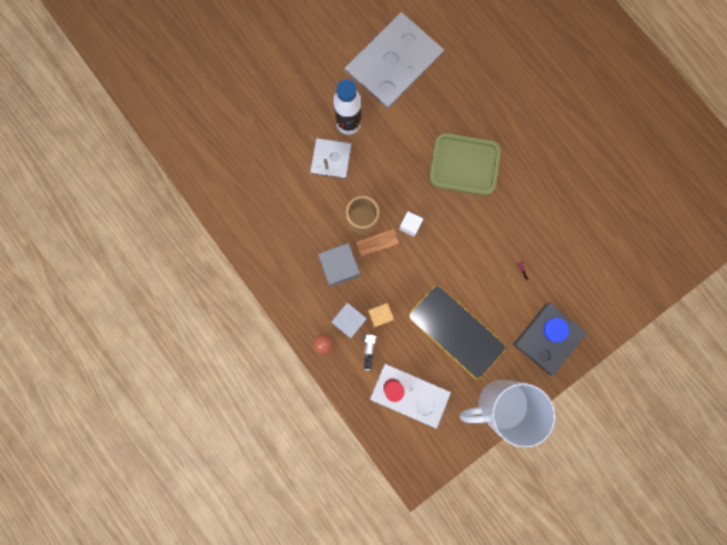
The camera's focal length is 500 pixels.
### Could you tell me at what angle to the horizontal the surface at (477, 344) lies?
~0°

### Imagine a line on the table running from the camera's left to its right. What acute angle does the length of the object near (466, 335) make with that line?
~43°

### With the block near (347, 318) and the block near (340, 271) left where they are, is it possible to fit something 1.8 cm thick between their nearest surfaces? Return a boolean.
true

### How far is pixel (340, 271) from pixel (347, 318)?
~7.5 cm

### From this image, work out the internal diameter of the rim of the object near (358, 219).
~4.5 cm

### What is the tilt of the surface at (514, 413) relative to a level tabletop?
~1°

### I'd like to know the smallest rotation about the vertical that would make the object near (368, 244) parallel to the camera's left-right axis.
~19°

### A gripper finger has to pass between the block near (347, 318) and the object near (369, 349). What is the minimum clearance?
~1.0 cm

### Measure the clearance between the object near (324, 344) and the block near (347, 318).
~2.0 cm

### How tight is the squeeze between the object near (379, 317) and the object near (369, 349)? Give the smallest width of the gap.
~1.2 cm

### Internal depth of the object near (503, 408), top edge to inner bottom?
~10.2 cm

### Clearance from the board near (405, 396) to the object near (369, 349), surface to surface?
~1.5 cm

